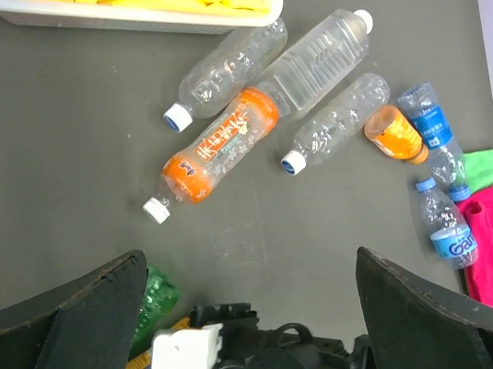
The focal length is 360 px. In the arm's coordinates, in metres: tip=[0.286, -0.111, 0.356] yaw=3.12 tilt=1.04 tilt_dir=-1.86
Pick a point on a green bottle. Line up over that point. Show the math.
Green bottle: pixel (161, 295)
Spot straight below the gripper: (143, 253)
Error right in the picture: about 0.022 m
Error up in the picture: about -0.052 m
Picture right, in the arm's axes = (cos(yaw), sin(yaw)) = (cos(3.12), sin(3.12)) = (-1.000, 0.022)
Picture up, in the arm's axes = (-sin(yaw), cos(yaw)) = (-0.022, -1.000)
Move = error right * picture right + error up * picture up = 0.022 * (-1.000, 0.022) + (-0.052) * (-0.022, -1.000) = (-0.021, 0.052) m
New position = tip + move = (0.286, -0.111) + (-0.021, 0.052) = (0.265, -0.059) m
Length of the move = sqrt((-0.021)^2 + 0.052^2) = 0.056 m
Lined up to begin with (within 0.02 m)? 0.056 >= 0.02, so no
